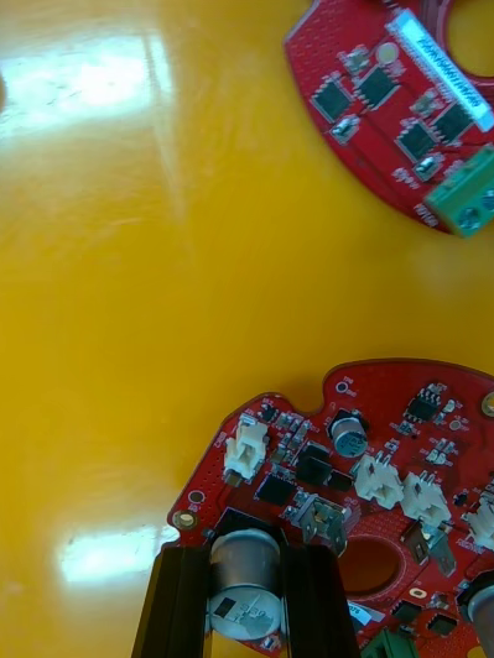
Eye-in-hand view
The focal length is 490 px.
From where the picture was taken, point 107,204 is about 4 inches away.
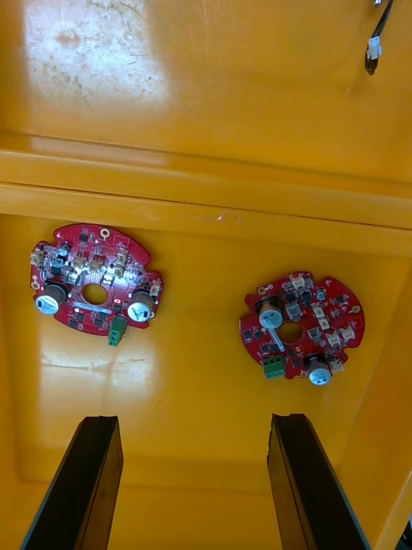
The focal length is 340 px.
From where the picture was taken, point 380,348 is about 11 inches away.
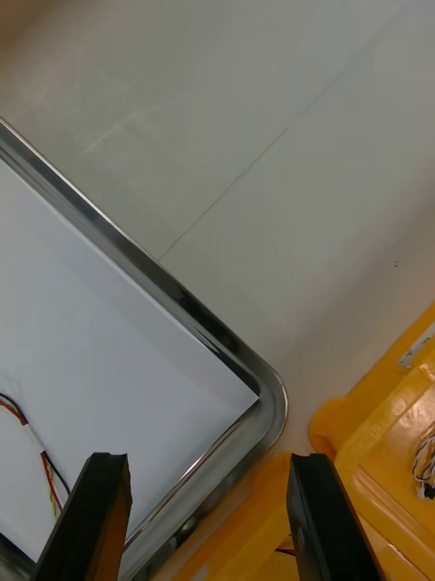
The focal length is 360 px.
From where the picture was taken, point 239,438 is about 10 inches away.
